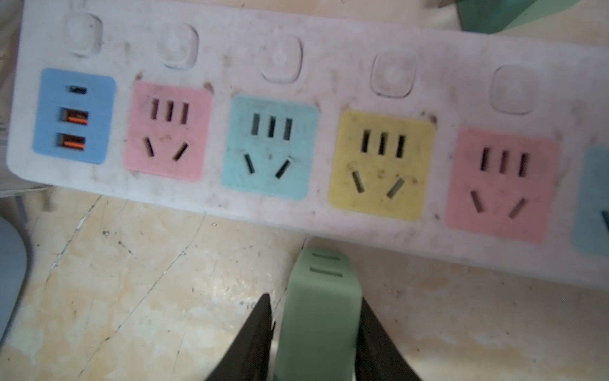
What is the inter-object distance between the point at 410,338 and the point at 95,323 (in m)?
0.173

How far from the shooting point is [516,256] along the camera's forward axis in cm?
7.4

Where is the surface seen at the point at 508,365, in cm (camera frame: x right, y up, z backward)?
(9.6, -8.1, -10.2)

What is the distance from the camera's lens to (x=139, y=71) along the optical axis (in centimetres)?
8.6

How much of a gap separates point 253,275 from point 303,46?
0.337ft

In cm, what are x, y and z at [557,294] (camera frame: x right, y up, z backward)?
(11.8, -4.8, -10.0)

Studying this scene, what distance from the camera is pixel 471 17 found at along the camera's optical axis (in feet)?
0.319

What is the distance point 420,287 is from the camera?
106 millimetres

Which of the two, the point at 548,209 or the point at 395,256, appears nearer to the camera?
the point at 548,209

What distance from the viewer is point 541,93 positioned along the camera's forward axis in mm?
73

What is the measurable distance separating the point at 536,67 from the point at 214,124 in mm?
117

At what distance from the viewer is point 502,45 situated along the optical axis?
7.4cm

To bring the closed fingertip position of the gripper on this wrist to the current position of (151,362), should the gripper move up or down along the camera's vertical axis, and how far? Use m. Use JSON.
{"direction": "down", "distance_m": 0.041}

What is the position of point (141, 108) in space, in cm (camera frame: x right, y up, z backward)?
(-6.7, 2.9, -8.6)

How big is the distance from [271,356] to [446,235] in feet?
0.330

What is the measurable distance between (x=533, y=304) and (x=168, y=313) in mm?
186

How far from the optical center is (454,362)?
0.343 feet

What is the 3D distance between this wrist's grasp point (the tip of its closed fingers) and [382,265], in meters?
0.042

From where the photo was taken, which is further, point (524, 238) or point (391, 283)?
point (391, 283)

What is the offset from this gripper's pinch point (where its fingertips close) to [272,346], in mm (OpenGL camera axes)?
(-18, -28, -16)

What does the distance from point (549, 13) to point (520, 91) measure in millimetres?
55

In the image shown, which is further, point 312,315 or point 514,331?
point 514,331

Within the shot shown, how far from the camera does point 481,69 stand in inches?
2.93

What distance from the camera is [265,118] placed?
81 millimetres

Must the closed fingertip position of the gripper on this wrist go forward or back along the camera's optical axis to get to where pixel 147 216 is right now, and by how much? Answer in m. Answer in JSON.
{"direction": "forward", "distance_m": 0.023}
